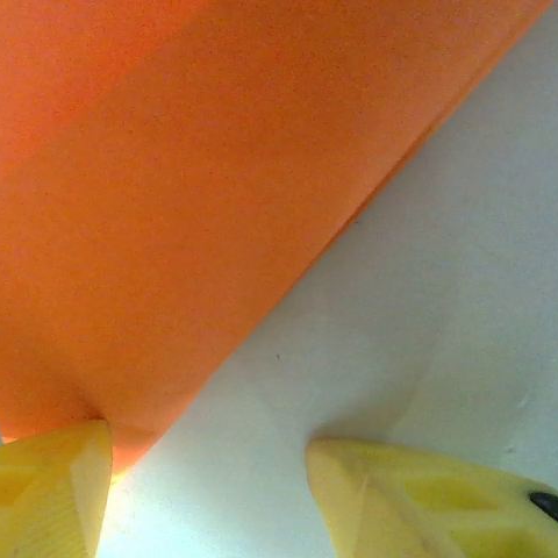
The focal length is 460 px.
offset fingertips→the paper seen at 184,209, gripper frame, all three axes
Measure in millimeters.
Left 6 mm / up 51 mm / back 4 mm
